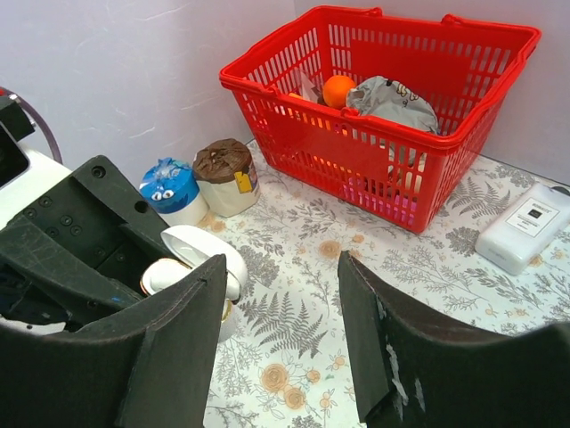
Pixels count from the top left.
The point at (137, 100) to the point at (264, 325), how far?
Options: 50.9 cm | 93.7 cm
50.9 cm
quick q: the point at (217, 302) farther from cam than the point at (219, 220)?
Options: No | Yes
No
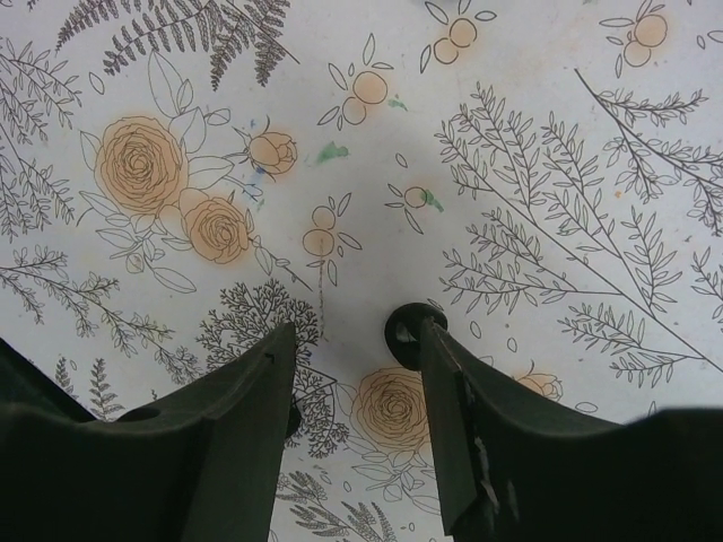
The point at (287, 438) to the point at (619, 383), how far?
Options: 28.0 cm | 7.0 cm | 14.0 cm
14.0 cm
quick q: the point at (391, 42) farther from cam than the point at (351, 433)?
Options: Yes | No
No
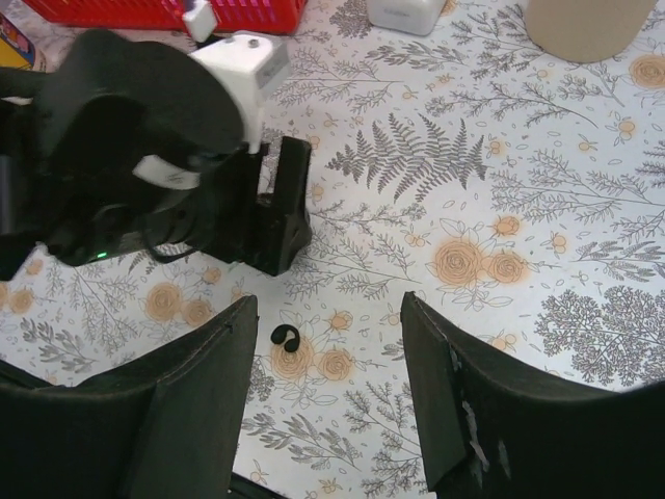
The point at (428, 138) to the point at (611, 338), how far?
Options: 38.0 cm | 23.9 cm | 60.4 cm
23.9 cm
quick q: the point at (428, 138) farther from cam than the point at (209, 457)?
Options: No | Yes
Yes
